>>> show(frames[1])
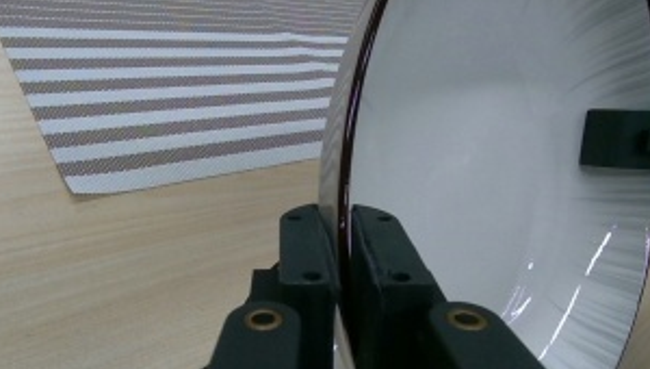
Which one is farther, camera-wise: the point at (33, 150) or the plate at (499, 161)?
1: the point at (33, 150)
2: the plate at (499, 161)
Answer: 1
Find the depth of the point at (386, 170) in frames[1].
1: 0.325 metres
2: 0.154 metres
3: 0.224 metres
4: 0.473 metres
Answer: 2
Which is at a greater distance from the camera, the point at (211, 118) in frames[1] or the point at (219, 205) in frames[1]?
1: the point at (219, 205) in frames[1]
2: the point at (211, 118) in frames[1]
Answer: 2
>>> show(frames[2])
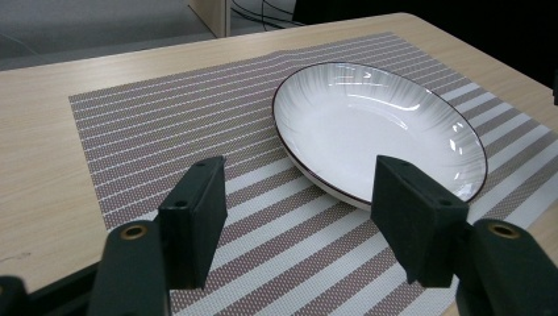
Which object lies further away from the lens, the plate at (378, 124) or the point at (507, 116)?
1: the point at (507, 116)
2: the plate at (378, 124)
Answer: 1
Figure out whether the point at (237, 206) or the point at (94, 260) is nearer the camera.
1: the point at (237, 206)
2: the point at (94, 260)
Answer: 2
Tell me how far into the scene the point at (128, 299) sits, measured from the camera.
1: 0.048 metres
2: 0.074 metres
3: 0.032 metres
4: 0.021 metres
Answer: 1
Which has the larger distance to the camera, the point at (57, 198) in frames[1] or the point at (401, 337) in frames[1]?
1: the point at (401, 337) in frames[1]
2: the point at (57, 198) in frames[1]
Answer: 2
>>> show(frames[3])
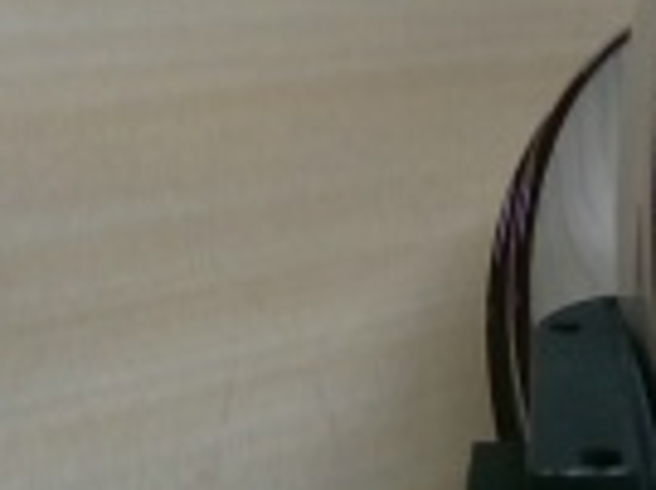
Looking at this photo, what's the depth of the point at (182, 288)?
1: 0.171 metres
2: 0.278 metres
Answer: 1
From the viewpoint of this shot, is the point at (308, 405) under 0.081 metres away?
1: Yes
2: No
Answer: 2
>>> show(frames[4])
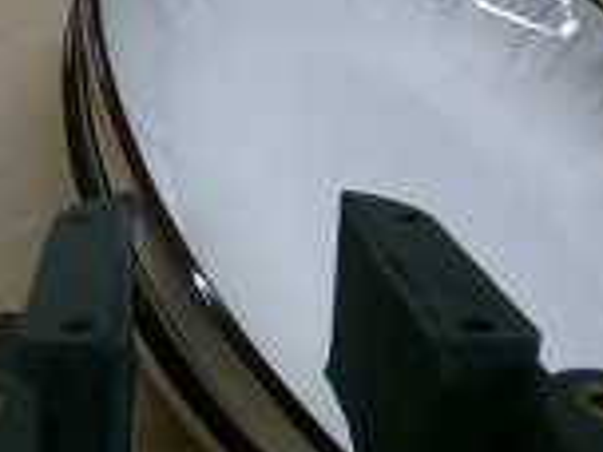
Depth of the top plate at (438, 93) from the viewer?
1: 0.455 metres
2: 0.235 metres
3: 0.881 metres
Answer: 2
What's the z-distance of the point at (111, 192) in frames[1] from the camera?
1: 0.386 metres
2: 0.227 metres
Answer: 2
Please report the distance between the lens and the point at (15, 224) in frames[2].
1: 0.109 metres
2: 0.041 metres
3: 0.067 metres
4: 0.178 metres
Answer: 4
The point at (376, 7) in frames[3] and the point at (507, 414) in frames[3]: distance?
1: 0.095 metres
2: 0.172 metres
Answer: 1
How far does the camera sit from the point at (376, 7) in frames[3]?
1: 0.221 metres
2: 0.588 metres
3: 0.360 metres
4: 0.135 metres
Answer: 1
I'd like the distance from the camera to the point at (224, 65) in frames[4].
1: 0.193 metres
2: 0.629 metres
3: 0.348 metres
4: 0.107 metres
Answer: 1
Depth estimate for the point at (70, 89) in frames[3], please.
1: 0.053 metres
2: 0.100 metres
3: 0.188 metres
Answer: 3
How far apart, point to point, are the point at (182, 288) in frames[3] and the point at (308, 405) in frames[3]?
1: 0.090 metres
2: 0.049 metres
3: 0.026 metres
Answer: 3
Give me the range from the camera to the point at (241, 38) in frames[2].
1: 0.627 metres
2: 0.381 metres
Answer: 2
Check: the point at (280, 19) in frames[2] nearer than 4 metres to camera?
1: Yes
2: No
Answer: 1
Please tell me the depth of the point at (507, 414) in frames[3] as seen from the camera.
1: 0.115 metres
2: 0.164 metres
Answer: 2
